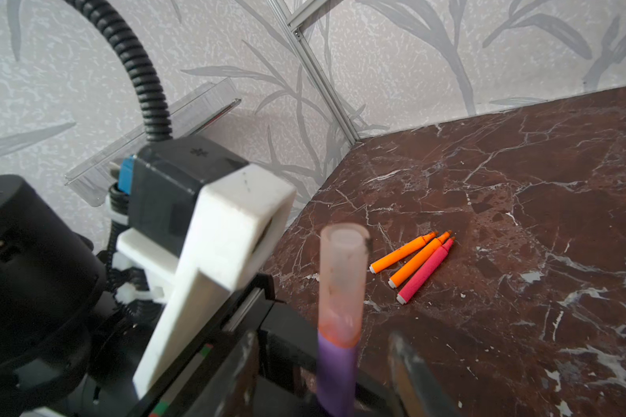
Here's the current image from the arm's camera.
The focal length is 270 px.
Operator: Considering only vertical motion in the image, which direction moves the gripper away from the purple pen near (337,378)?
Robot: up
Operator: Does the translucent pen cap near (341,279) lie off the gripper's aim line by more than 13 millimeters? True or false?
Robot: True.
